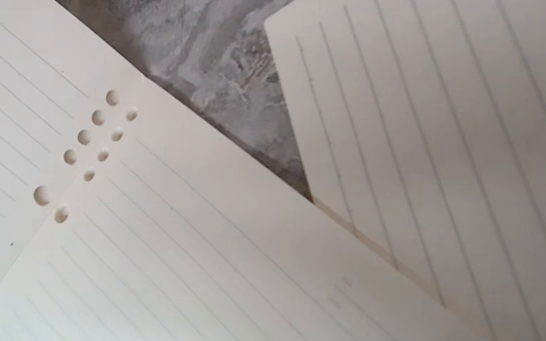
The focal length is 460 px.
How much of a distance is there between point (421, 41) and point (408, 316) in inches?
2.80

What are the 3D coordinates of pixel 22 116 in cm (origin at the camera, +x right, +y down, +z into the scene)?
(-10.2, -2.1, 16.9)

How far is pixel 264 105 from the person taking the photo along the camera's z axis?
0.164 m

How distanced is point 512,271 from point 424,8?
0.069m

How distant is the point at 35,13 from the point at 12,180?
6.4 centimetres

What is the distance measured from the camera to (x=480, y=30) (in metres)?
0.137

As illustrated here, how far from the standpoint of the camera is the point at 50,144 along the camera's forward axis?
172 millimetres

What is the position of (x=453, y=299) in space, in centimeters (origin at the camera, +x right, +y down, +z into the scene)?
(4.5, 3.2, 13.3)

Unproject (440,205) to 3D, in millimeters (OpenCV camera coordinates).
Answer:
(42, 9, 136)

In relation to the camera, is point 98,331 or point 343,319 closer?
point 343,319

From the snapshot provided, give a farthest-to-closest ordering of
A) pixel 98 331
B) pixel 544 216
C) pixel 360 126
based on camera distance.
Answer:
pixel 98 331
pixel 360 126
pixel 544 216

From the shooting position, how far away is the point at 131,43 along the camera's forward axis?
19.4 cm

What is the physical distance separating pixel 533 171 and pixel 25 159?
0.166 meters

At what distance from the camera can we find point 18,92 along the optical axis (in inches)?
6.65

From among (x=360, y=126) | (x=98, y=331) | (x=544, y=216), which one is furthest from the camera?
(x=98, y=331)

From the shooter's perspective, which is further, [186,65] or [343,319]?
[186,65]

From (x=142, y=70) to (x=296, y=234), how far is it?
3.69 inches

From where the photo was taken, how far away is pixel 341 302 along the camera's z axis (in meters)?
0.145

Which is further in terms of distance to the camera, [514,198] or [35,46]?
[35,46]

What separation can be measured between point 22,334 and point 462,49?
0.602 ft

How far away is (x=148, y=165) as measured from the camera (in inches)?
6.95

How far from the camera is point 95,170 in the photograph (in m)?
0.180

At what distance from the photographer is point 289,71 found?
0.161 metres
